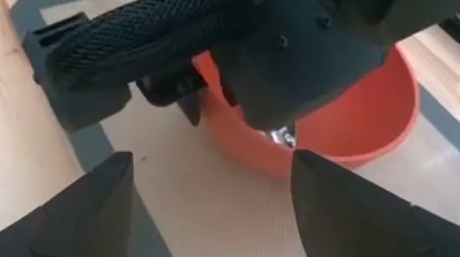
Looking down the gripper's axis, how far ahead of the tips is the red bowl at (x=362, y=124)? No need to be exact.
0.20 m in the pointing direction.
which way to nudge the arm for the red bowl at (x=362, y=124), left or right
Hmm, right.
